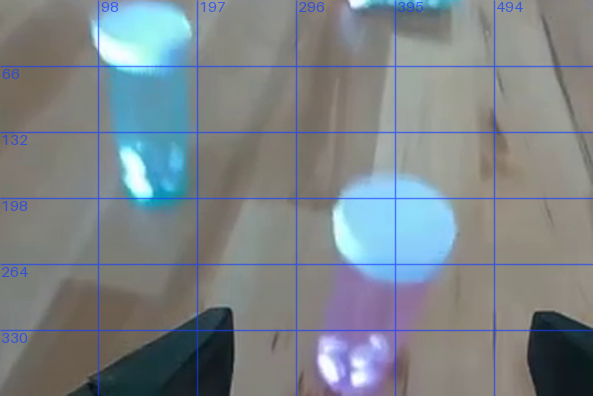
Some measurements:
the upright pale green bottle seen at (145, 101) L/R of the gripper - Left.
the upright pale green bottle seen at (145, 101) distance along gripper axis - 8 centimetres.
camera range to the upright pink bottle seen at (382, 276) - 12 centimetres.
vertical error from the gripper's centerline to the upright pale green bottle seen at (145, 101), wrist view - Up 3 centimetres.
